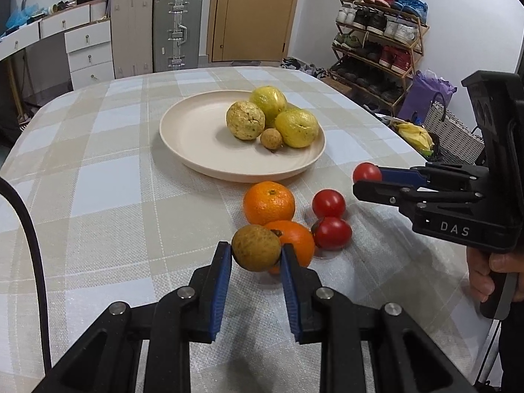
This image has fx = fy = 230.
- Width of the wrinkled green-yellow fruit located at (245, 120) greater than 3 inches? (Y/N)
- N.
